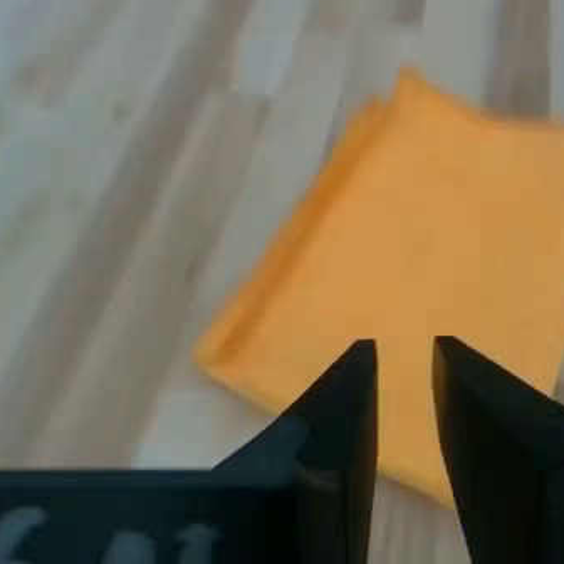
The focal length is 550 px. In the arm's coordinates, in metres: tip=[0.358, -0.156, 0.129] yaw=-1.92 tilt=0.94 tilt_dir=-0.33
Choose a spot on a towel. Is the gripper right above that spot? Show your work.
Towel: at (430, 245)
Going straight down, the gripper lands at: (386, 499)
Gap right in the image ≈ 0.027 m
Gap up in the image ≈ 0.124 m
Image right, in the arm's axes = (cos(yaw), sin(yaw)) = (cos(-1.92), sin(-1.92)) = (-0.342, -0.940)
Image up, in the arm's axes = (-sin(yaw), cos(yaw)) = (0.940, -0.342)
Move = gap right × image right + gap up × image up = 0.027 × (-0.342, -0.940) + 0.124 × (0.940, -0.342) = (0.107, -0.068) m
Target = tip + move = (0.358, -0.156) + (0.107, -0.068) = (0.465, -0.224) m
Length of the move = √(0.107² + (-0.068)²) = 0.127 m
Lined up (within 0.02 m)? 0.127 ≥ 0.02, so no
